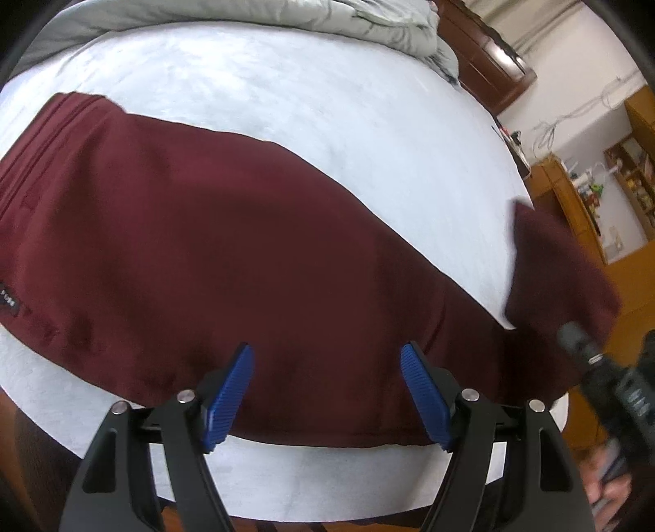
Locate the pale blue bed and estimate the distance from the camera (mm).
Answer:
(287,94), 242 mm

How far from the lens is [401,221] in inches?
9.68

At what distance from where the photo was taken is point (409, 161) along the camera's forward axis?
31.2 centimetres

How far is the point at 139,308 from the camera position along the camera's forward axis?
3.84 inches

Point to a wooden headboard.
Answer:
(483, 45)

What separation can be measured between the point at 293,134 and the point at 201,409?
0.239m

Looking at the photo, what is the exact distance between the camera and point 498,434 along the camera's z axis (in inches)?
2.14

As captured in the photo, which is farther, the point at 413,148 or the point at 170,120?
the point at 413,148

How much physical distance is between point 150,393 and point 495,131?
1630mm

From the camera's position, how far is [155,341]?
0.098m

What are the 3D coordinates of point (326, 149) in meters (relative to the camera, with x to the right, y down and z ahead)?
(-0.002, -0.132, 0.231)

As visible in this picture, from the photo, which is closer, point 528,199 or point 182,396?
point 182,396

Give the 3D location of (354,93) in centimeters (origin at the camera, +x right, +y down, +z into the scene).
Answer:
(4.5, -31.7, 33.7)

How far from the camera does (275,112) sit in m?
0.217

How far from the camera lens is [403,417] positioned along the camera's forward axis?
0.161 metres

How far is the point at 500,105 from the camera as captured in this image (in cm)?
124.5

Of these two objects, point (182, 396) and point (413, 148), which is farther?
point (413, 148)

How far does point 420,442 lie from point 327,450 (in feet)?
0.275

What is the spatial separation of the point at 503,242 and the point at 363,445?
0.418 meters
